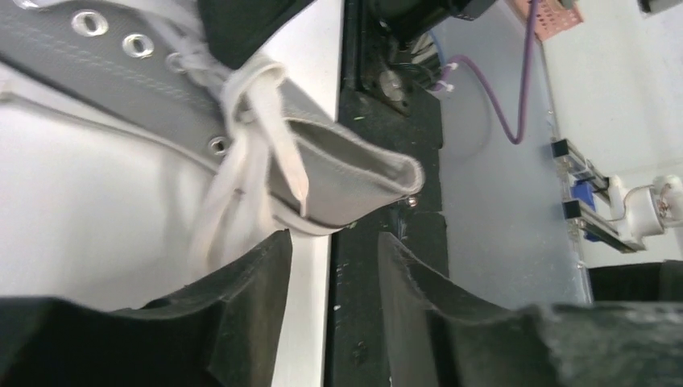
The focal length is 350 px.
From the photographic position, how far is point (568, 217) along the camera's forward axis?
60.3 cm

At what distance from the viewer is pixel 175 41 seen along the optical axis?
0.140 meters

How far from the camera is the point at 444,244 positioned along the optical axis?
325 mm

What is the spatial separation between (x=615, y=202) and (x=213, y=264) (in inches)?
35.35

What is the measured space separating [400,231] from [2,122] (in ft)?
0.789

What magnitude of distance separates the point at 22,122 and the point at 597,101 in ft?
8.016

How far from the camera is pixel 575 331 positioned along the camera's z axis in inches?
1.24

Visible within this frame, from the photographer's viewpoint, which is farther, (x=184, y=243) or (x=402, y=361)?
(x=184, y=243)

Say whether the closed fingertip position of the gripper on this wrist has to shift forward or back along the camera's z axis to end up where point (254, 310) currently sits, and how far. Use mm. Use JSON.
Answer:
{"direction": "back", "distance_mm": 57}

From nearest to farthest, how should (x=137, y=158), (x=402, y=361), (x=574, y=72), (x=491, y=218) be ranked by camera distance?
(x=402, y=361) < (x=137, y=158) < (x=491, y=218) < (x=574, y=72)

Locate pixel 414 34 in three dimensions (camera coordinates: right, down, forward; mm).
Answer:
(64, -152, 325)

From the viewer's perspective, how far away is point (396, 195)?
19.0 cm

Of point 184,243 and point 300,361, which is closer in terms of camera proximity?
point 184,243

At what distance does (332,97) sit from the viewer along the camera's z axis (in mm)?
273

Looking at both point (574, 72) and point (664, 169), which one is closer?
point (664, 169)

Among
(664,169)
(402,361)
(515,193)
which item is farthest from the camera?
(664,169)

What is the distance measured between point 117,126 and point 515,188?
472mm

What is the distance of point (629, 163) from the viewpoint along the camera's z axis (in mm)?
1797

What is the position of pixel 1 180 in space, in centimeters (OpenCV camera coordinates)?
(-13.3, -0.7, 13.4)

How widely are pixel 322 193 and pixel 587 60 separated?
2475 mm

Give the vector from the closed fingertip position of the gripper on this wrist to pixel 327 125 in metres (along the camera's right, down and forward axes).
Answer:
(-0.005, -0.053, 0.029)

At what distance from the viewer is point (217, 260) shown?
182 mm

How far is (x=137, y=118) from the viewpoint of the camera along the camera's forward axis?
0.461ft

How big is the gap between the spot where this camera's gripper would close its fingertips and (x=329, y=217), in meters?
0.049

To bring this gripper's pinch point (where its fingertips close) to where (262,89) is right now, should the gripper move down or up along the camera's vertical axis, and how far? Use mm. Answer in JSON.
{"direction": "up", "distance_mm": 58}

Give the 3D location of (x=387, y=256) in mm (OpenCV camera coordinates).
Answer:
(14, 20, 118)

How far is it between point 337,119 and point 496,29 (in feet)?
1.530
